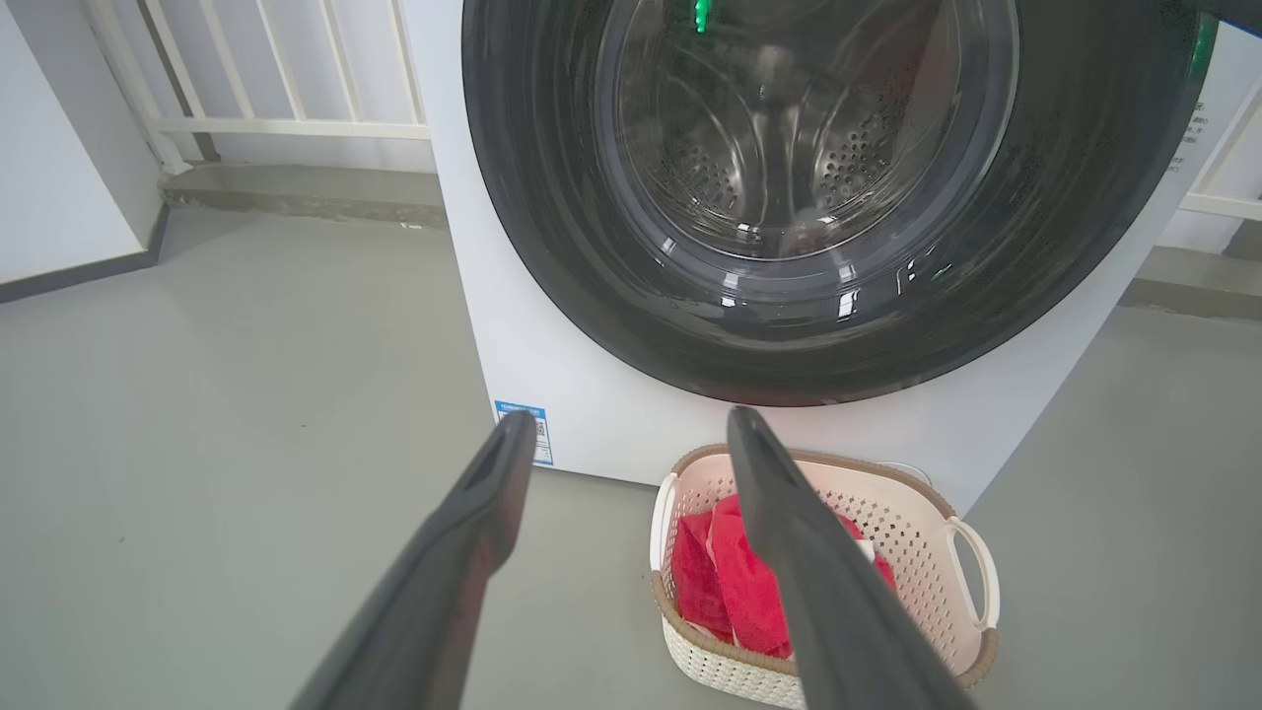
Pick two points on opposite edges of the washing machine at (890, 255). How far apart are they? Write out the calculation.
Physical span ≈ 57.2 cm
Endpoints: (456, 255), (1144, 255)
Span in the image = 1144 - 456 = 688 px
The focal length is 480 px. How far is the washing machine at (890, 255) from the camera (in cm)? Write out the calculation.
Distance = focal length · physical span / span in the image = 480 · 57.2 / 688 = 39.9 cm
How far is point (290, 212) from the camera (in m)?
1.41
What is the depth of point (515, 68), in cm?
33.8
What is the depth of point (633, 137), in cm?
40.6
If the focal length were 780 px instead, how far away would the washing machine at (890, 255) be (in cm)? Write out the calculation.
Distance = focal length · physical span / span in the image = 780 · 57.2 / 688 = 64.8 cm
